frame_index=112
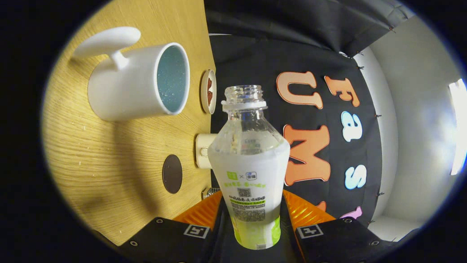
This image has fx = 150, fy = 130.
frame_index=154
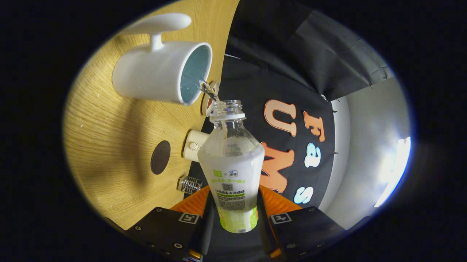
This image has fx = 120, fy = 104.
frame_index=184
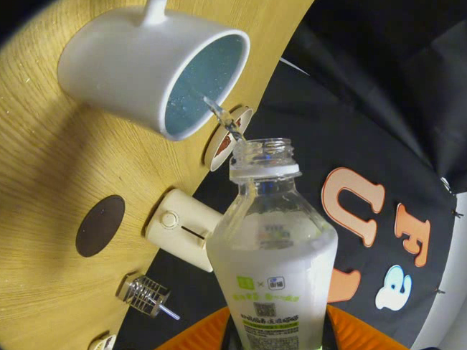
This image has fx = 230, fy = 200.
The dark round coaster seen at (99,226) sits 9.8 inches from the camera.
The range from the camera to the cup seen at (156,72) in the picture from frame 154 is 2.1 inches.
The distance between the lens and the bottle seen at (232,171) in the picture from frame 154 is 3.2 inches.
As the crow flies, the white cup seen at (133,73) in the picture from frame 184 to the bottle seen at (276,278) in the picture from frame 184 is 4.1 inches.
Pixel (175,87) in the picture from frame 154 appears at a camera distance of 2.5 inches.
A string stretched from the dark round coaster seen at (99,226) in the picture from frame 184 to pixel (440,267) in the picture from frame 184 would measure 59.9 inches.
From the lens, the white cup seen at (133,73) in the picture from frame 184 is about 3.1 inches away.
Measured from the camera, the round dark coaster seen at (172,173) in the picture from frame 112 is 10.7 inches away.
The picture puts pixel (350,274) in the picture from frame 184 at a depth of 27.1 inches.
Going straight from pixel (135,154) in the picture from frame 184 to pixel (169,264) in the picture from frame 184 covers 18.6 inches.
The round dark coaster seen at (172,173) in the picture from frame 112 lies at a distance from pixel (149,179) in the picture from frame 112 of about 3.3 inches.
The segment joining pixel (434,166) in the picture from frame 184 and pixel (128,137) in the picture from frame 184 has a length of 58.0 inches.
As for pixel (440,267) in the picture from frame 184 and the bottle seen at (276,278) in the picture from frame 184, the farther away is pixel (440,267) in the picture from frame 184.
